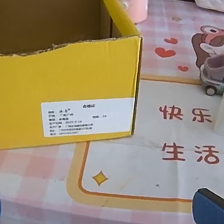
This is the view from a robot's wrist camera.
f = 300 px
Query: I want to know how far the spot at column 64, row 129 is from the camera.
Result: 28.8 centimeters
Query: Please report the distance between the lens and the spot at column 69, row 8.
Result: 42.4 centimeters
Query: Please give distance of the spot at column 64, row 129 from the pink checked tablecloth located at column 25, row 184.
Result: 6.6 centimeters
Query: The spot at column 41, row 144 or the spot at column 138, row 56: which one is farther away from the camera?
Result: the spot at column 41, row 144
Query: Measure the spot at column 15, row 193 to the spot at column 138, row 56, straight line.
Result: 16.3 centimeters
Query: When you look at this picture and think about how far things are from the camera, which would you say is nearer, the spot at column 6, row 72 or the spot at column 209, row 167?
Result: the spot at column 6, row 72
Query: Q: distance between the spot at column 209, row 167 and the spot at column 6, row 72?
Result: 21.1 centimeters
